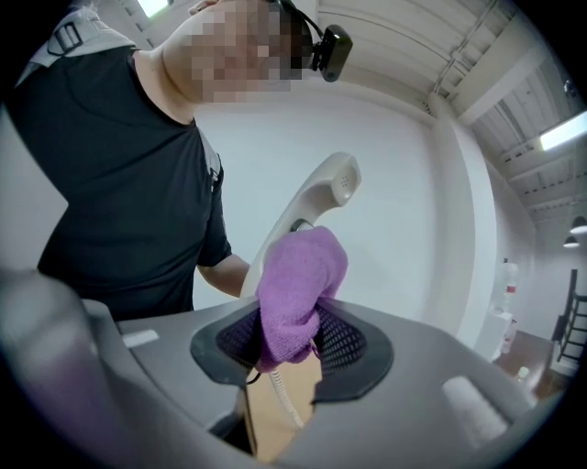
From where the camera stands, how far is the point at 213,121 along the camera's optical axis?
890mm

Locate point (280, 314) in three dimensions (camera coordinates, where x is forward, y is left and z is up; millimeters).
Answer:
(82, 10, -55)

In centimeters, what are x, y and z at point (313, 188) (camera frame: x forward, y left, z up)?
(15.0, -2.1, 4.8)

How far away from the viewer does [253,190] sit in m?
0.83

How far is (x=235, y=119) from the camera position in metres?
0.89

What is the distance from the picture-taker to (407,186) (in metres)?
0.83

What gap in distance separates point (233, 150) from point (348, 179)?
101.3cm

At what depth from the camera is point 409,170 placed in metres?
0.83

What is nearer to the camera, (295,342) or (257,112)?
(295,342)

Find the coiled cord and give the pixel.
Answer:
(282,397)

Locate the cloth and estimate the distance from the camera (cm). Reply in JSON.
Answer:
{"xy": [295, 284], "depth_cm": 9.1}

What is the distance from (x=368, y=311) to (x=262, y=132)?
3.752ft

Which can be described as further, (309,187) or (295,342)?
(309,187)

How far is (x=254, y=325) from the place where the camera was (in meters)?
0.08

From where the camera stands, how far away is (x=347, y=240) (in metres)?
0.81

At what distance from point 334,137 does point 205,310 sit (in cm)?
111.5

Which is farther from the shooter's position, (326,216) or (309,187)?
(326,216)

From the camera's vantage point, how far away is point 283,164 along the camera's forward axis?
0.84m

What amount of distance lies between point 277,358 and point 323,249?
0.299 feet
